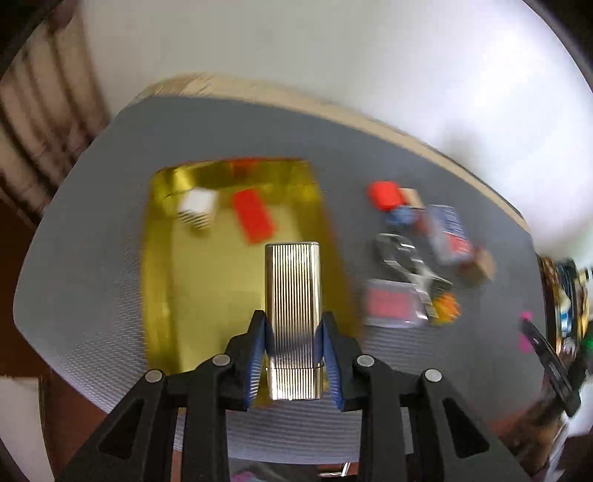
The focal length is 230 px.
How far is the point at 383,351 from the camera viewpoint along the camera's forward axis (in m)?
0.227

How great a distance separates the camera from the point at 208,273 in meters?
0.236

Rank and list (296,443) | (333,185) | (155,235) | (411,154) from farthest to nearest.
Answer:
(411,154)
(333,185)
(155,235)
(296,443)

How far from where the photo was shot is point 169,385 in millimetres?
68

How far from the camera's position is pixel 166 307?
0.213 meters

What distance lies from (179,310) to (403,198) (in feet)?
1.120

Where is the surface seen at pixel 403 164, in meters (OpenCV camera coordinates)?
(0.209, -0.172, 0.375)

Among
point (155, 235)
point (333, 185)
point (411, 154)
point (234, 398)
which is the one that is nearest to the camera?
point (234, 398)

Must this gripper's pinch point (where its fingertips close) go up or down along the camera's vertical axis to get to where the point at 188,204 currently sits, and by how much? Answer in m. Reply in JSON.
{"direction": "up", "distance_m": 0.089}

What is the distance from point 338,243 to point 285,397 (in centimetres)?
20.7

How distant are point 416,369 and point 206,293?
0.871ft

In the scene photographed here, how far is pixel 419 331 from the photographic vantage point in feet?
0.804

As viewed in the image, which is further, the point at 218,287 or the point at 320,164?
the point at 320,164

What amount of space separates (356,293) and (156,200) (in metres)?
0.267

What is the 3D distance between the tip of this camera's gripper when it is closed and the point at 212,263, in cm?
14.4

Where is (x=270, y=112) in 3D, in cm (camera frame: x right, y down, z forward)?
(-4.4, -26.8, 36.8)

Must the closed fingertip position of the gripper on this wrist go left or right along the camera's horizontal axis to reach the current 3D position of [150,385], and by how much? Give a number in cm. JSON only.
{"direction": "left", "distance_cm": 5.1}

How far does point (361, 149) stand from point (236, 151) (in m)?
0.218

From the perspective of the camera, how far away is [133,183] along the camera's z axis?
260mm

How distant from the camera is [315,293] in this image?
11.4cm

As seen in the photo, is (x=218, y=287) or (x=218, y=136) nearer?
(x=218, y=287)

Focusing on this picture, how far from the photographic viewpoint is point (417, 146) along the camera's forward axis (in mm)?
418

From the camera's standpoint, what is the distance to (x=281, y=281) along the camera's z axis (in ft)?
0.378

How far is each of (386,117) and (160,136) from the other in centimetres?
46.2

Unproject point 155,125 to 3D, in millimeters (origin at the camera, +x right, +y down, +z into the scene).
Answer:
(-254, -236, 311)

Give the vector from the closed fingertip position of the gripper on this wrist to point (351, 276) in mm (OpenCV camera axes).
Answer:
(69, -9, 133)
